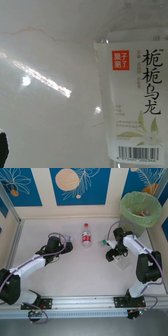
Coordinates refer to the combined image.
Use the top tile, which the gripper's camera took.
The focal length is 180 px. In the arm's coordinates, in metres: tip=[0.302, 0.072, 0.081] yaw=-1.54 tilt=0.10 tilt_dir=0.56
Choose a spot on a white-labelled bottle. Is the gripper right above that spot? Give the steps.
White-labelled bottle: at (150, 100)
Spot straight below the gripper: (99, 88)
Gap right in the picture ≈ 0.030 m
Gap up in the picture ≈ 0.016 m (measured parallel to the ground, though from here the point appears below the landing spot)
Picture right, in the arm's axes = (cos(yaw), sin(yaw)) = (cos(-1.54), sin(-1.54)) = (0.031, -1.000)
Picture up, in the arm's axes = (-sin(yaw), cos(yaw)) = (1.000, 0.031)
Move = gap right × picture right + gap up × picture up = 0.030 × (0.031, -1.000) + 0.016 × (1.000, 0.031) = (0.017, -0.030) m
New position = tip + move = (0.302, 0.072) + (0.017, -0.030) = (0.319, 0.042) m
Length of the move = √(0.017² + (-0.030)²) = 0.034 m
Lined up (within 0.02 m)? 0.034 ≥ 0.02, so no
